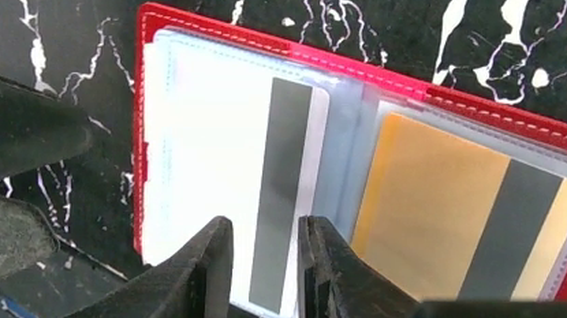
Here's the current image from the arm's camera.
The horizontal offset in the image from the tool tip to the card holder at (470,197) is 55 millimetres to the right.
